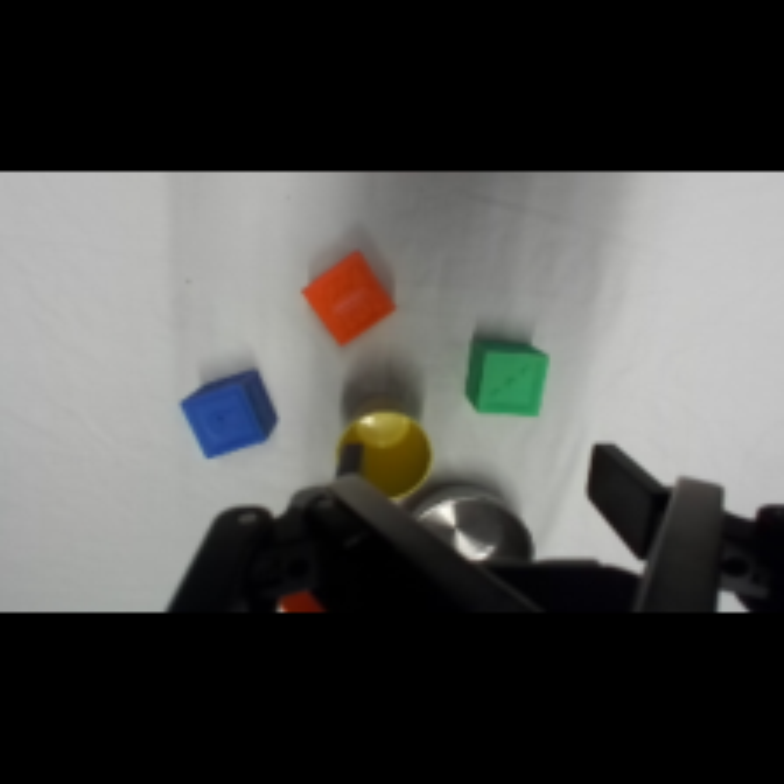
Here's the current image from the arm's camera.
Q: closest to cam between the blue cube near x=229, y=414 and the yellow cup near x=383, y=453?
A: the blue cube
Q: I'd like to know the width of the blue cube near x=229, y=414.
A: approx. 7.1 cm
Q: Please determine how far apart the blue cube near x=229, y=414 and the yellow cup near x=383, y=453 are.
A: approx. 14.8 cm
